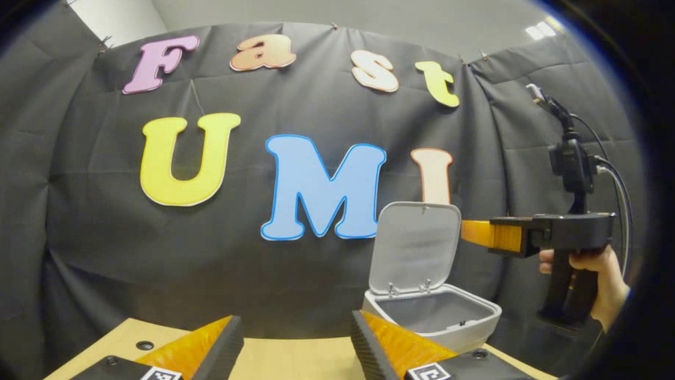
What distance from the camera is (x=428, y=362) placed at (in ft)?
0.24

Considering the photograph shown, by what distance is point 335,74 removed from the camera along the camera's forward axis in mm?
795

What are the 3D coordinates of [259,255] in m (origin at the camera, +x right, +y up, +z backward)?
(-0.217, -0.211, -0.620)

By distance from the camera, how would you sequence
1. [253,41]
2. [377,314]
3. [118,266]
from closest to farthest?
[377,314], [118,266], [253,41]

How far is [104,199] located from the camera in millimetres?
484

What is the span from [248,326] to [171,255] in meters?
0.36

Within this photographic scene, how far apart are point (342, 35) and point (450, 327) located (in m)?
1.19

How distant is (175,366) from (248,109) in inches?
29.98

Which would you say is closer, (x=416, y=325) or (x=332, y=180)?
(x=416, y=325)

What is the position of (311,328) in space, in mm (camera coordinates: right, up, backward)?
(-65, -517, -654)

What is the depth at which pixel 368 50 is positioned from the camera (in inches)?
34.54

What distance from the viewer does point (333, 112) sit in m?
0.76

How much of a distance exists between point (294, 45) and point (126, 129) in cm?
73.1

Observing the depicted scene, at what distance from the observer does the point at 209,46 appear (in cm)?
68.2

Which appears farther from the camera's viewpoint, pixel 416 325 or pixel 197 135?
pixel 197 135

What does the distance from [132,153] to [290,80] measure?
1.987 ft

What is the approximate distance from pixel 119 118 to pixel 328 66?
80.7 centimetres

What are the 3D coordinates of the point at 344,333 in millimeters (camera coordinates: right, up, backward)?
(50, -556, -682)

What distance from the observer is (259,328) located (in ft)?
1.98

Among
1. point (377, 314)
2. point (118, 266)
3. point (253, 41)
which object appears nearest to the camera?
point (377, 314)

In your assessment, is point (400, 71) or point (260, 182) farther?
point (400, 71)

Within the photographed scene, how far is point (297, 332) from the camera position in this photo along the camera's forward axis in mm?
640

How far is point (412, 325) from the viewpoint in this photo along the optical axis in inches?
17.39
